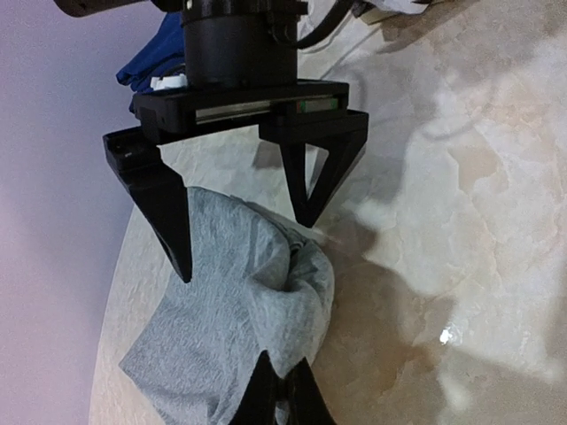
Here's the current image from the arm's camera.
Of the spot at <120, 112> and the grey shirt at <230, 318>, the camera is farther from the spot at <120, 112>.
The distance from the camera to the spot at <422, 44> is 19.7 cm.
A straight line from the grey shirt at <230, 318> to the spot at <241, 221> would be 7.2 cm long.
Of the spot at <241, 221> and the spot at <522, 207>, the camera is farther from the spot at <241, 221>.
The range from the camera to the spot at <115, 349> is 38.4 cm.
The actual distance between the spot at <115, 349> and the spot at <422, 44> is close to 53.9 cm.
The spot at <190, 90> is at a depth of 12.0 cm.
